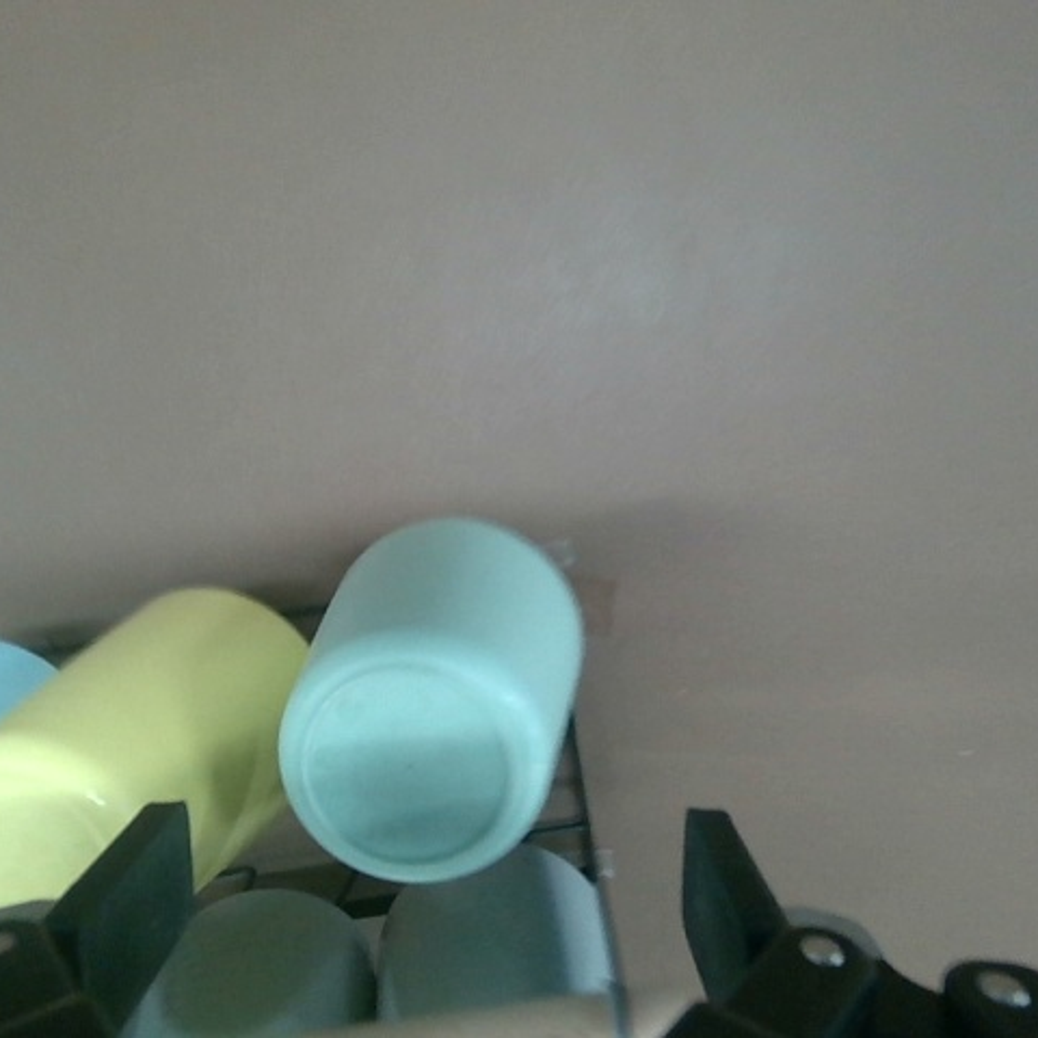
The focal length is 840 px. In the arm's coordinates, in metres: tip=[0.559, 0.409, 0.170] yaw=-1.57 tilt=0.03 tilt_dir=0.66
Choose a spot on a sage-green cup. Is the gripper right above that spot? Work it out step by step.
Sage-green cup: at (429, 697)
Going straight down, the gripper lands at: (449, 800)
Error right in the image: about -0.004 m
Error up in the image: about 0.022 m
Image right, in the arm's axes = (cos(yaw), sin(yaw)) = (cos(-1.57), sin(-1.57)) = (0.001, -1.000)
Image up, in the arm's axes = (-sin(yaw), cos(yaw)) = (1.000, 0.001)
Move = error right * image right + error up * image up = -0.004 * (0.001, -1.000) + 0.022 * (1.000, 0.001) = (0.022, 0.004) m
Goal = tip + move = (0.559, 0.409) + (0.022, 0.004) = (0.581, 0.413) m
Length of the move = sqrt(0.022^2 + 0.004^2) = 0.022 m
Lined up (within 0.02 m)? 0.022 >= 0.02, so no
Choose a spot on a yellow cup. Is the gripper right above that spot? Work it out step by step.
Yellow cup: at (109, 749)
Going straight down, the gripper lands at: (449, 800)
Error right in the image: about -0.077 m
Error up in the image: about 0.007 m
Image right, in the arm's axes = (cos(yaw), sin(yaw)) = (cos(-1.57), sin(-1.57)) = (0.001, -1.000)
Image up, in the arm's axes = (-sin(yaw), cos(yaw)) = (1.000, 0.001)
Move = error right * image right + error up * image up = -0.077 * (0.001, -1.000) + 0.007 * (1.000, 0.001) = (0.007, 0.077) m
Goal = tip + move = (0.559, 0.409) + (0.007, 0.077) = (0.566, 0.486) m
Length of the move = sqrt(0.007^2 + 0.077^2) = 0.077 m
Lined up (within 0.02 m)? 0.077 >= 0.02, so no
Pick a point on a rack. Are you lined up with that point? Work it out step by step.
Rack: at (574, 783)
Going straight down, the gripper lands at: (449, 800)
Error right in the image: about 0.039 m
Error up in the image: about -0.064 m (measured parallel to the ground, though from here the point appears above the landing spot)
Image right, in the arm's axes = (cos(yaw), sin(yaw)) = (cos(-1.57), sin(-1.57)) = (0.001, -1.000)
Image up, in the arm's axes = (-sin(yaw), cos(yaw)) = (1.000, 0.001)
Move = error right * image right + error up * image up = 0.039 * (0.001, -1.000) + (-0.064) * (1.000, 0.001) = (-0.064, -0.039) m
Goal = tip + move = (0.559, 0.409) + (-0.064, -0.039) = (0.495, 0.370) m
Length of the move = sqrt((-0.064)^2 + (-0.039)^2) = 0.075 m
Lined up (within 0.02 m)? 0.075 >= 0.02, so no
